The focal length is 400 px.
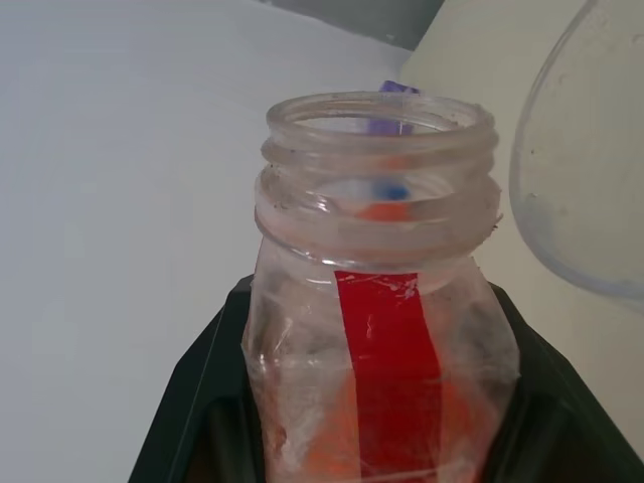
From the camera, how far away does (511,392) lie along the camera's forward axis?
0.215 feet

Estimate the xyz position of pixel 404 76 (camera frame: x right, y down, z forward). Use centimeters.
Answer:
(15.8, -32.2, 77.0)

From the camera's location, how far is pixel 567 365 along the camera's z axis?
70mm

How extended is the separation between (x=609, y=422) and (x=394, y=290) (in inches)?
1.57

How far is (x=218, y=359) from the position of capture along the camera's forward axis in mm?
65

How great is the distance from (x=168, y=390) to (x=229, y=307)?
0.68 inches

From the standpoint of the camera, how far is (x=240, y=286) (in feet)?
0.249

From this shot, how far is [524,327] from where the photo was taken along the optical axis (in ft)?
0.236

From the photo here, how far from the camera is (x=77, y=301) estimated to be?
50.7 cm

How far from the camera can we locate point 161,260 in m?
0.554

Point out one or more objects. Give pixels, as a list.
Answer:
- orange-red drink (342,423)

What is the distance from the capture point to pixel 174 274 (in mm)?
552

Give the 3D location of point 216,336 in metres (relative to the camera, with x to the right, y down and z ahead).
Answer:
(-0.018, 0.016, 0.069)

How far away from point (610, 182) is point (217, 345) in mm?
285
